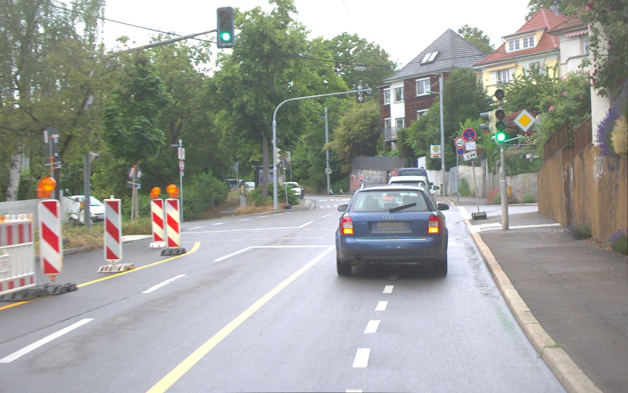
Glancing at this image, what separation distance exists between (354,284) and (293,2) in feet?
150

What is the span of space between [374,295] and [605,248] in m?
7.52

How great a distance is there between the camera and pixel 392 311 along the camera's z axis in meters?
13.3

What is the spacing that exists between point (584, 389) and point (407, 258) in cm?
847

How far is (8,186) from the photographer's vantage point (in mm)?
37511

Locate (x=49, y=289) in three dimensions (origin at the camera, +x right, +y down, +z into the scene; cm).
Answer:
(-361, 131, 1540)

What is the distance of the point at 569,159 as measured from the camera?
1100 inches

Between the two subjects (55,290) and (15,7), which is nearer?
(55,290)

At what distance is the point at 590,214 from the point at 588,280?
381 inches

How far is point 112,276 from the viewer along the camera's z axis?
61.6 feet

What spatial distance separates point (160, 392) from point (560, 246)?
14948mm

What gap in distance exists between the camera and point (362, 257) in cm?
1633

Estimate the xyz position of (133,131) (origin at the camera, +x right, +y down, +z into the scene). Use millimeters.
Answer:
(-5487, -1860, 34461)

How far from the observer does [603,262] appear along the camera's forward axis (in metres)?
18.0

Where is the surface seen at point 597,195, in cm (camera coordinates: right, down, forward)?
(598, 5, 2351)

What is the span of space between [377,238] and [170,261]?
6842 millimetres

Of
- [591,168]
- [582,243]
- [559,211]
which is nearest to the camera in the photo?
[582,243]

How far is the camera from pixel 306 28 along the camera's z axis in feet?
224

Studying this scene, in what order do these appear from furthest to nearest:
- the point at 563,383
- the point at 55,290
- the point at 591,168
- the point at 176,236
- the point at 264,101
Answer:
the point at 264,101 > the point at 176,236 > the point at 591,168 > the point at 55,290 > the point at 563,383

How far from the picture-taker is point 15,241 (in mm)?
14092

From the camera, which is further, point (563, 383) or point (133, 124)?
point (133, 124)

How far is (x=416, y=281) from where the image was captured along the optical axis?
16764 mm

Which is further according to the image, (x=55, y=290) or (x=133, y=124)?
(x=133, y=124)
